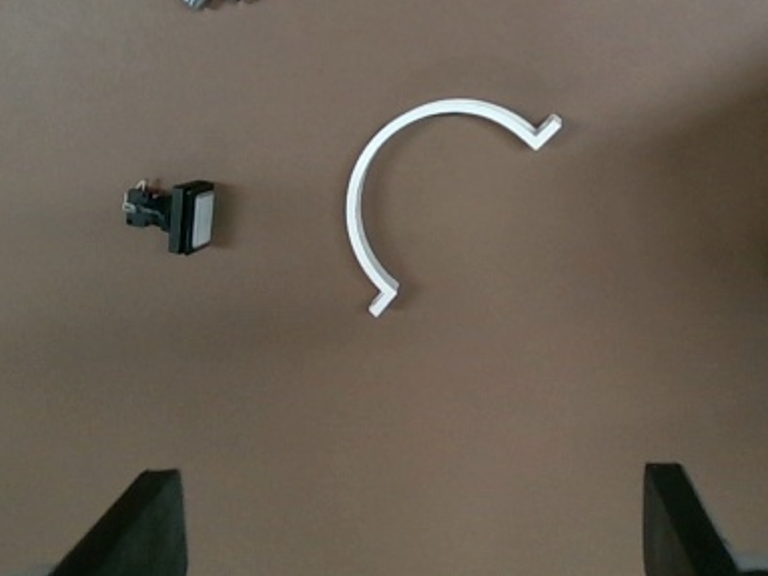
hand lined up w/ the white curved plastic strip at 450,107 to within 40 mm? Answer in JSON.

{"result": false}

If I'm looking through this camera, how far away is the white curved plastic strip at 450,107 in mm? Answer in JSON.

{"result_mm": 566}

